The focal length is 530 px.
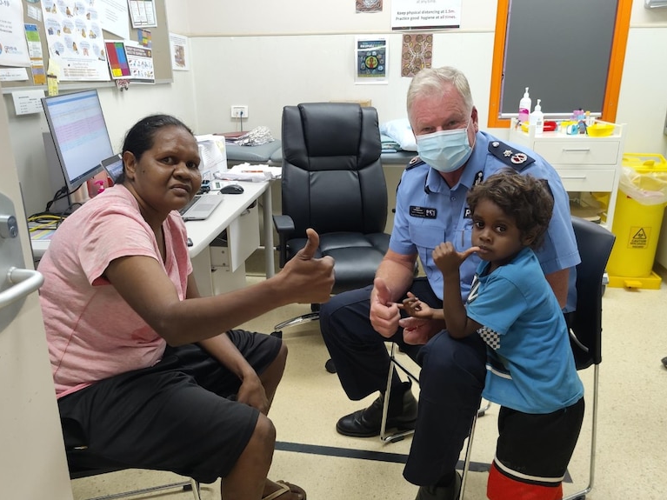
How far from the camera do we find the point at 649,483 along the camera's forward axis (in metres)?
1.67

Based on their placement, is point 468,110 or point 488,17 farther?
point 488,17

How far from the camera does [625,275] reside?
322 centimetres

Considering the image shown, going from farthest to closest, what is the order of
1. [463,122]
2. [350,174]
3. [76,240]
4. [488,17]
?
[488,17] → [350,174] → [463,122] → [76,240]

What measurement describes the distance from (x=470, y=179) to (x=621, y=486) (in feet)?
3.51

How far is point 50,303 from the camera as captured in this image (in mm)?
1150

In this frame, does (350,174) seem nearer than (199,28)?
Yes

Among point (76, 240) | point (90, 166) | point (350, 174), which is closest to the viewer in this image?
point (76, 240)

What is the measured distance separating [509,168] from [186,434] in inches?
42.9

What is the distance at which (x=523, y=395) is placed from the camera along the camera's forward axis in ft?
4.21

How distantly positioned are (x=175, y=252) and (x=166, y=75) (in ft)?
7.10

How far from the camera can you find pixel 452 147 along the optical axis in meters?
1.52

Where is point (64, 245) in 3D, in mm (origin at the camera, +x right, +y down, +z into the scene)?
(-564, -9, 1117)

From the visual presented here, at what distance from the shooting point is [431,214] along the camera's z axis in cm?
165

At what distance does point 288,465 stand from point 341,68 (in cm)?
258

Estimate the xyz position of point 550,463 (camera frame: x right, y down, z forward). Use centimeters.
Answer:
(53, 52, 130)

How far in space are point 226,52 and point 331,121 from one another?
1358 mm

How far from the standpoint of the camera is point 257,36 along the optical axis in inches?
138

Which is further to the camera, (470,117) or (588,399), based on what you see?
(588,399)

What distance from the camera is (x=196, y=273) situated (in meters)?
2.38

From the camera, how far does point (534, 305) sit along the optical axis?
4.12ft

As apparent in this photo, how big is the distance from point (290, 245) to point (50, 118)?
1.13m

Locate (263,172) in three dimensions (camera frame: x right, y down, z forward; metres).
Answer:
(-0.37, -0.41, 2.80)
